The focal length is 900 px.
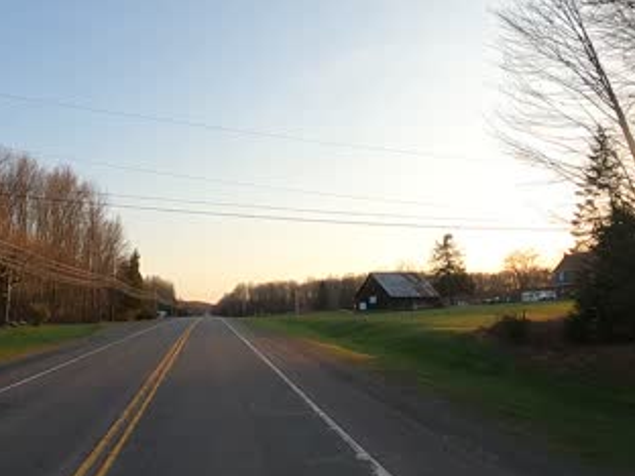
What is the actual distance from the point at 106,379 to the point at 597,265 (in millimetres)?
18292

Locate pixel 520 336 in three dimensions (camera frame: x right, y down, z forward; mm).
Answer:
(7745, 3805, 36883)

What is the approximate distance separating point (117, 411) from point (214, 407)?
2093 millimetres

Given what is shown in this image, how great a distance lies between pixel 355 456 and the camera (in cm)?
1230

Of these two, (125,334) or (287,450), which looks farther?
(125,334)

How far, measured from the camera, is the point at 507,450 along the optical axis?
1342 centimetres

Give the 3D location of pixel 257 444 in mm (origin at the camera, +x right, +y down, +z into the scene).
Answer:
(-892, 2999, 13296)

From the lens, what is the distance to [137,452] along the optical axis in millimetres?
12108

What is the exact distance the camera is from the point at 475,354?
1359 inches

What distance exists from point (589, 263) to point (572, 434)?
2093 cm

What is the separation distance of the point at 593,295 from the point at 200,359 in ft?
47.3

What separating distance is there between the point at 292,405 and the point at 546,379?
10.2 m

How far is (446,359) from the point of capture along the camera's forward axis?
3496 centimetres

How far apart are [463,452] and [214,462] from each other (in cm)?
361

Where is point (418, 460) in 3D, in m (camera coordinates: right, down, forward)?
(1.27, 2.88, 12.15)

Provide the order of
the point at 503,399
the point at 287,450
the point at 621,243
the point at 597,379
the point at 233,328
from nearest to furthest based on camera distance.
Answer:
the point at 287,450, the point at 503,399, the point at 597,379, the point at 621,243, the point at 233,328

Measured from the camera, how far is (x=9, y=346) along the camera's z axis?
145 feet

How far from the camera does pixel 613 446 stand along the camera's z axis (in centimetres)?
1421

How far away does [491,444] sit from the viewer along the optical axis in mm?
14015

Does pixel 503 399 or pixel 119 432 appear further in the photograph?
pixel 503 399

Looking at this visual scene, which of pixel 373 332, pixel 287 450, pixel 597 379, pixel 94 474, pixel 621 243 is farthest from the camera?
pixel 373 332

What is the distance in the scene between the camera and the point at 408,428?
15672mm
